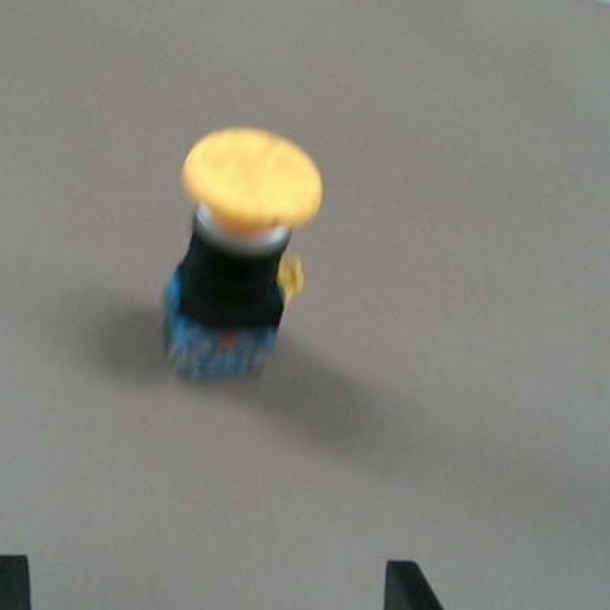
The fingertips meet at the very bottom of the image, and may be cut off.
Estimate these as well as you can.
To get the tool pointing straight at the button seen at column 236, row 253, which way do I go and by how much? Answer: 0.7 centimeters right and 9.4 centimeters up to line up with the button seen at column 236, row 253.
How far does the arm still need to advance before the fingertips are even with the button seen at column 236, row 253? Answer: Around 1.6 centimeters forward.
